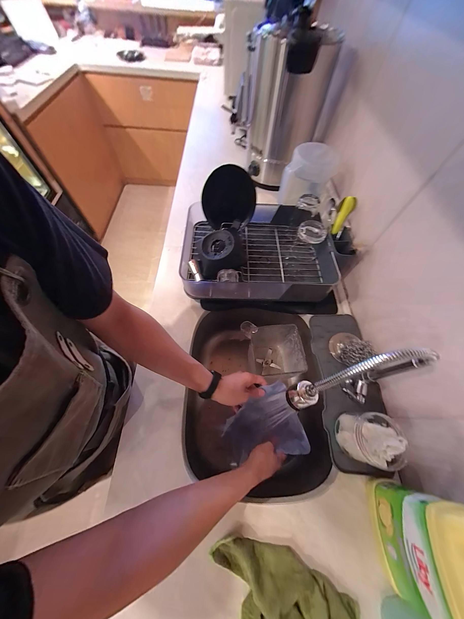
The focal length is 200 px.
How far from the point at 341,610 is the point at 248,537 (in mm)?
167

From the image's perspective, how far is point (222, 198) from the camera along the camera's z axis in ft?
2.200

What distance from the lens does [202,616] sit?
0.325 metres

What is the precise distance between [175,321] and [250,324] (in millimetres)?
219

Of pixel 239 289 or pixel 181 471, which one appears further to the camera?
pixel 239 289

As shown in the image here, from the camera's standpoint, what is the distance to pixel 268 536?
37.5 centimetres

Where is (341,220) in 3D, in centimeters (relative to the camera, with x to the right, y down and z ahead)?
(33.1, -27.0, 61.2)

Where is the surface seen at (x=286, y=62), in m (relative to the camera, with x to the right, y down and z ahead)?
(0.163, -0.735, 0.604)

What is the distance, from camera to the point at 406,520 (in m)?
0.309

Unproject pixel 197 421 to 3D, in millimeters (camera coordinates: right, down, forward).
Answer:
(-117, 378, 688)

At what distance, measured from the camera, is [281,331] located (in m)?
0.628

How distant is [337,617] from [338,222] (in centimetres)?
82.8

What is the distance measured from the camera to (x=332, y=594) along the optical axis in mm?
340

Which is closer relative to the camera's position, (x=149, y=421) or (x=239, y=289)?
(x=149, y=421)

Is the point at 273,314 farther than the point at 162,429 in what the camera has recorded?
Yes

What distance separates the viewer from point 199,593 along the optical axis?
337 mm

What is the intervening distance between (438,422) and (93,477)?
69.4 centimetres

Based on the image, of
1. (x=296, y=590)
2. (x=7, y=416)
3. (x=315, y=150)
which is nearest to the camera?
(x=7, y=416)

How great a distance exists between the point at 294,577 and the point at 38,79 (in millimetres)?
2515

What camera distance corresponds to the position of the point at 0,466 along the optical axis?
175 mm

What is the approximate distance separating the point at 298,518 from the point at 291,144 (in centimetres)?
149.9

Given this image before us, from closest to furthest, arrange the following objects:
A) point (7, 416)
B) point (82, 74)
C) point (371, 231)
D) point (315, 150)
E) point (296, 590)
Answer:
1. point (7, 416)
2. point (296, 590)
3. point (371, 231)
4. point (315, 150)
5. point (82, 74)

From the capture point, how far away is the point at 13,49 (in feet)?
4.564
